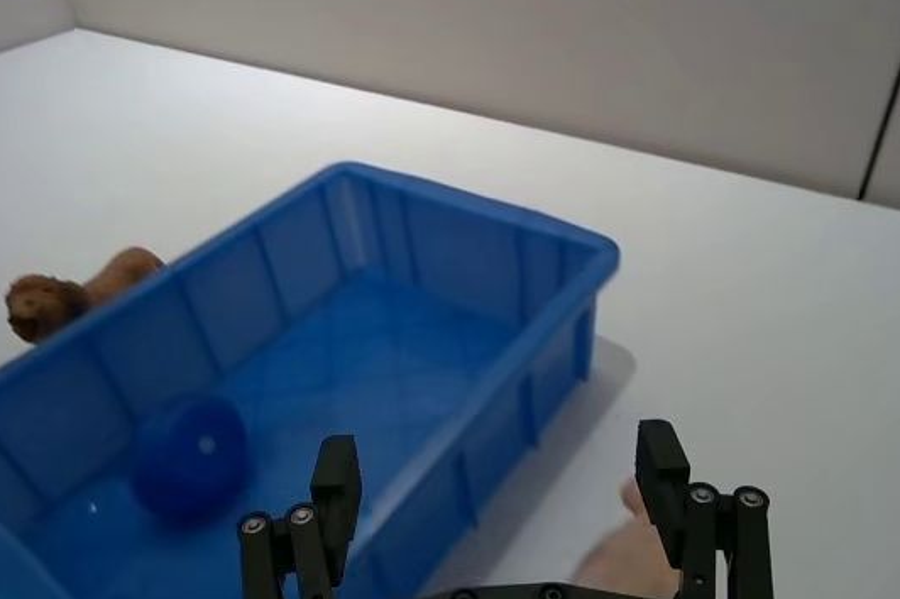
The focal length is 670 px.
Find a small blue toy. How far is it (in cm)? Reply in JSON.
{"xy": [188, 469], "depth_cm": 27.9}
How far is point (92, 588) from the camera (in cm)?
26.3
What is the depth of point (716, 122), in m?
0.476
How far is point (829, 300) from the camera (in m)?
0.366
